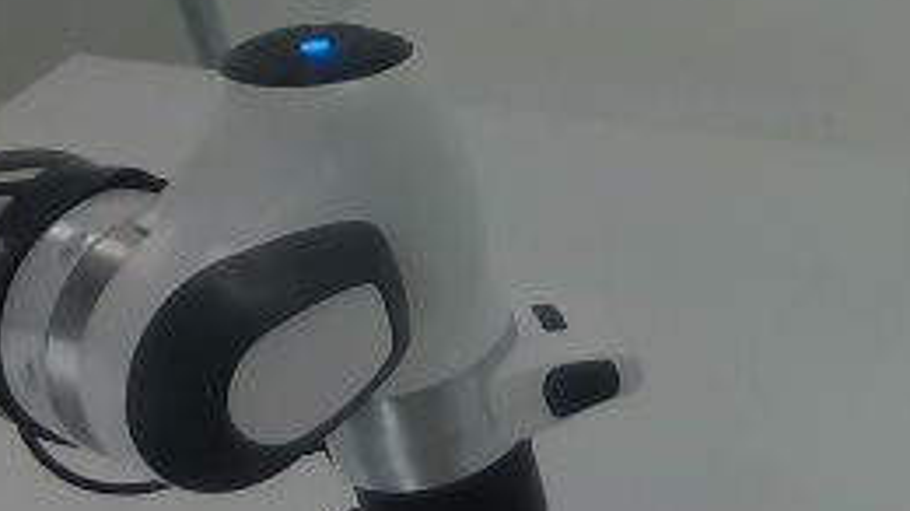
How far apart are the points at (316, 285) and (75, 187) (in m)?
0.111
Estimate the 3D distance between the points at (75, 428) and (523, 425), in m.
0.176
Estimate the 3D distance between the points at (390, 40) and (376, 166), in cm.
4.8
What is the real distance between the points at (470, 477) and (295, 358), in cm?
14.2
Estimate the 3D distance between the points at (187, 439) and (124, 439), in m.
0.022
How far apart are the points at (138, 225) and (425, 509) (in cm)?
17.4
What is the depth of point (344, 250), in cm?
73.8
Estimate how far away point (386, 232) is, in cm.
76.2
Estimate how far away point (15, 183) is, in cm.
77.0
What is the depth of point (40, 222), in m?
0.749
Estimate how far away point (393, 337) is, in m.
0.757
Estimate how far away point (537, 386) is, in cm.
83.2
